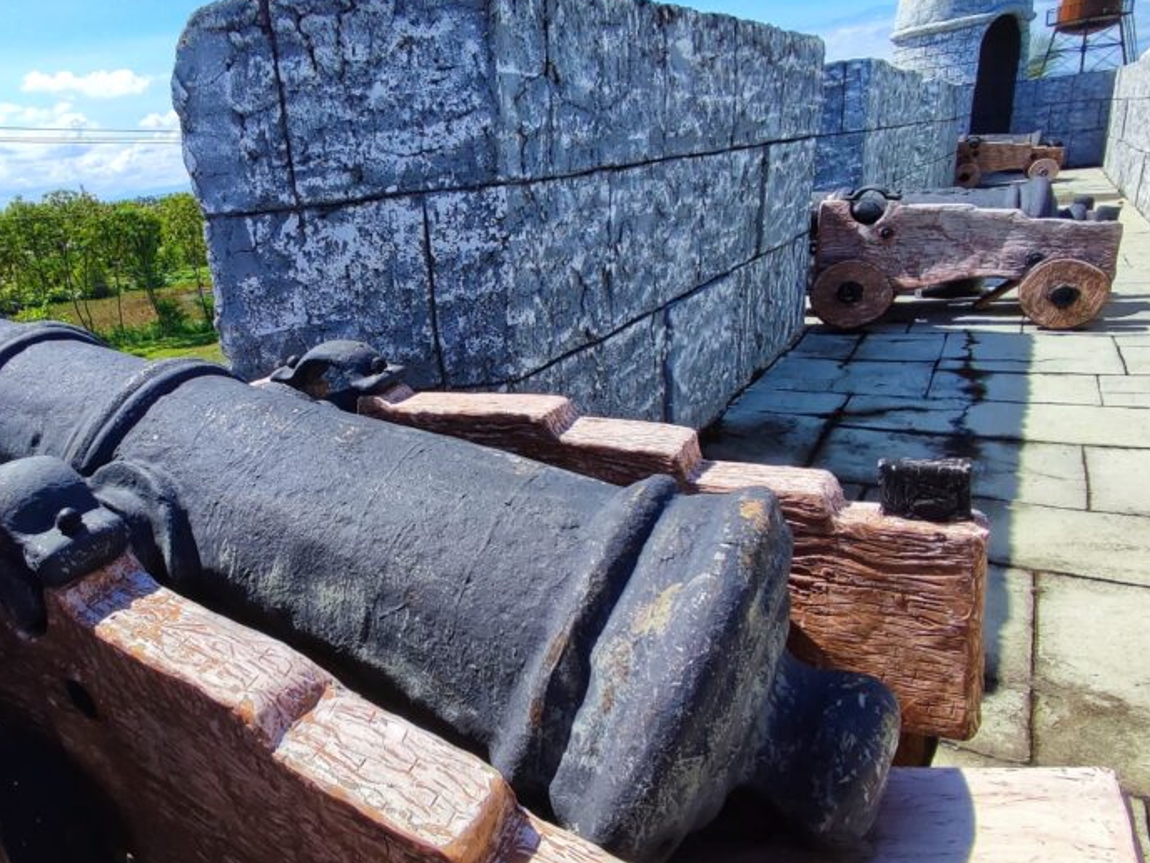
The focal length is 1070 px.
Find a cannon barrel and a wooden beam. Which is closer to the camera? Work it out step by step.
Cannon barrel: pixel (424, 573), depth ~ 139.1 cm
Wooden beam: pixel (837, 548), depth ~ 159.7 cm
Comparison: 139.1 < 159.7
Closer to the camera: cannon barrel
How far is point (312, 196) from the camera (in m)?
2.29
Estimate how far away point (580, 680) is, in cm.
125.8
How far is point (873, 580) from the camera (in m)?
1.59
